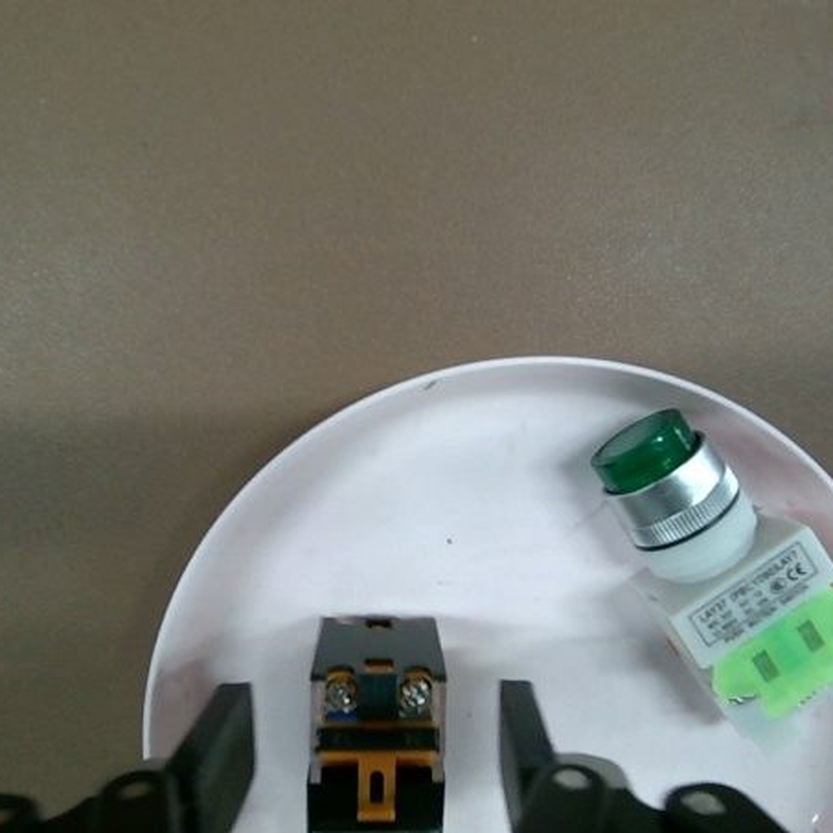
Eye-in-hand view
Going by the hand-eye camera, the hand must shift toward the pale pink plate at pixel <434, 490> up.
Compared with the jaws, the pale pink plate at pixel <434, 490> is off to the right.
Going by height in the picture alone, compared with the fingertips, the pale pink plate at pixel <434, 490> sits higher.
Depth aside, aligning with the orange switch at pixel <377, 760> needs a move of 1 millimeter right and 2 millimeters down.
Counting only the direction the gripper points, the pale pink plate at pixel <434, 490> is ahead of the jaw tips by 16 millimeters.
